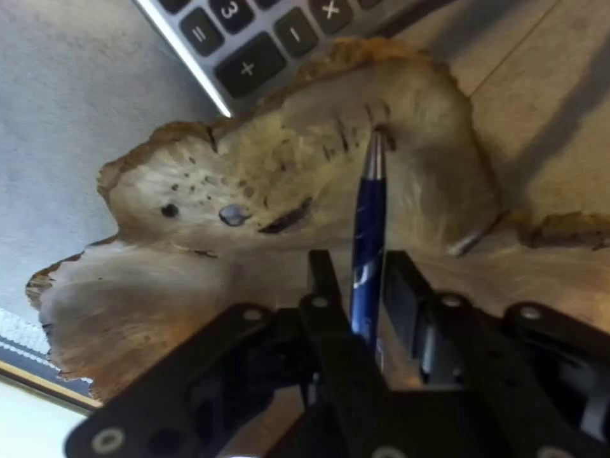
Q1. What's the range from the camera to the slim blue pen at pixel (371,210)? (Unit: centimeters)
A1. 15.7cm

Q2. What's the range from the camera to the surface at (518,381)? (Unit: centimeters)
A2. 9.2cm

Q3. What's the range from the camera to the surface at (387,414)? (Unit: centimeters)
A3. 7.9cm

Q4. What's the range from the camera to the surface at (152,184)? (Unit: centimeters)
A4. 15.4cm

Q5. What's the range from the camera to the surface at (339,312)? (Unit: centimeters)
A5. 12.3cm

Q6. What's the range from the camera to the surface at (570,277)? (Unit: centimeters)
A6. 19.3cm

